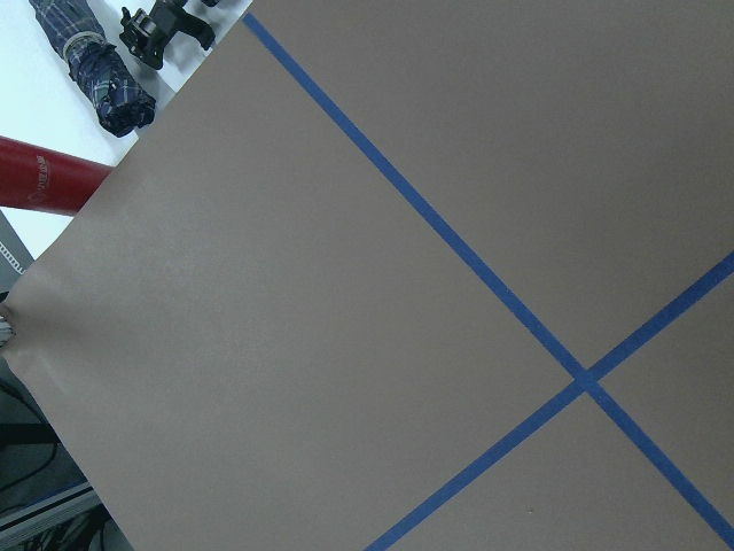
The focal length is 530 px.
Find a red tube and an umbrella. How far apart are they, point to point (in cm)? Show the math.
Red tube: at (47, 180), depth ≈ 50.6 cm
Umbrella: at (123, 106), depth ≈ 55.3 cm
Difference in the image plane ≈ 10.0 cm
Depth difference = 55.3 − 50.6 = 4.7 cm
Distance = √(difference in the image plane² + depth difference²) = √(10.0² + 4.7²) = 11.0 cm
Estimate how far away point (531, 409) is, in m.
0.38
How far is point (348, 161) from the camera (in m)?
0.42
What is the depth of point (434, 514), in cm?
40.0
